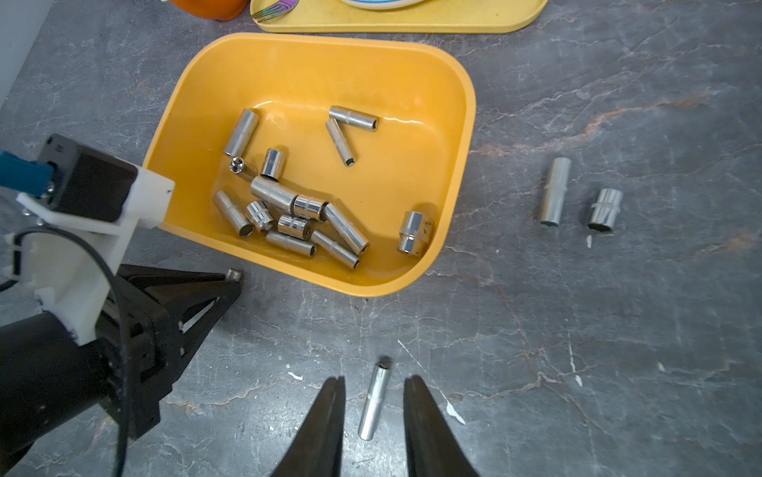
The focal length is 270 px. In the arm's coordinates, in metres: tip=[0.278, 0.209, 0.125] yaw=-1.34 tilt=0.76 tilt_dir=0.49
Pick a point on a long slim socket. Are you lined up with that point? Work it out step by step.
Long slim socket: pixel (321, 239)
Where the gripper would land if lowered straight down: (410, 350)
Error right in the picture ≈ -0.070 m
Error up in the picture ≈ 0.081 m
Picture right, in the arm's axes = (cos(yaw), sin(yaw)) = (cos(-1.34), sin(-1.34)) = (0.229, -0.973)
Picture up, in the arm's axes = (-sin(yaw), cos(yaw)) = (0.973, 0.229)
Move = error right · picture right + error up · picture up = -0.070 · (0.229, -0.973) + 0.081 · (0.973, 0.229) = (0.063, 0.087) m
New position = tip + move = (0.278, 0.209) + (0.063, 0.087) = (0.341, 0.296) m
Distance to move = √(0.063² + 0.087²) = 0.107 m
Lined up (within 0.02 m)? 0.107 ≥ 0.02, so no
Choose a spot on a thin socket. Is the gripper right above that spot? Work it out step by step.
Thin socket: pixel (337, 217)
Where the gripper would land if lowered straight down: (410, 350)
Error right in the picture ≈ -0.055 m
Error up in the picture ≈ 0.097 m
Picture right, in the arm's axes = (cos(yaw), sin(yaw)) = (cos(-1.34), sin(-1.34)) = (0.229, -0.973)
Picture up, in the arm's axes = (-sin(yaw), cos(yaw)) = (0.973, 0.229)
Move = error right · picture right + error up · picture up = -0.055 · (0.229, -0.973) + 0.097 · (0.973, 0.229) = (0.082, 0.076) m
New position = tip + move = (0.278, 0.209) + (0.082, 0.076) = (0.360, 0.285) m
Distance to move = √(0.082² + 0.076²) = 0.112 m
Lined up (within 0.02 m)? 0.112 ≥ 0.02, so no
